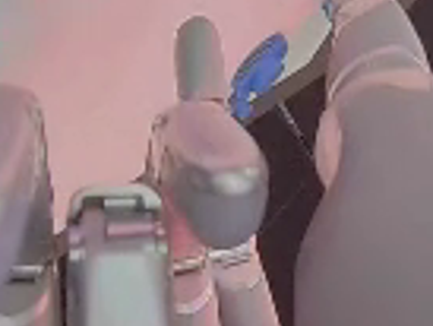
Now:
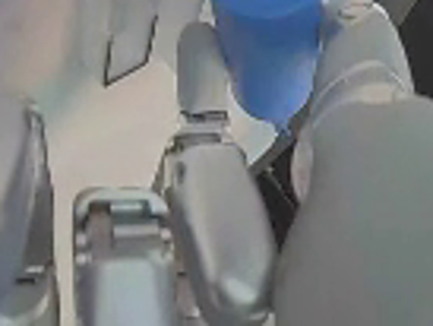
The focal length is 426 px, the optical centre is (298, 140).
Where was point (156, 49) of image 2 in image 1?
out of view
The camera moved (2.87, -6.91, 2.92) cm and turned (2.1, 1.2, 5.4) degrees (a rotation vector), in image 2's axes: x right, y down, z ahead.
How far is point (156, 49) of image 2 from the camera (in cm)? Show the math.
Same point in image 1: out of view, so can't triangulate
Depth ≈ 13.5 cm
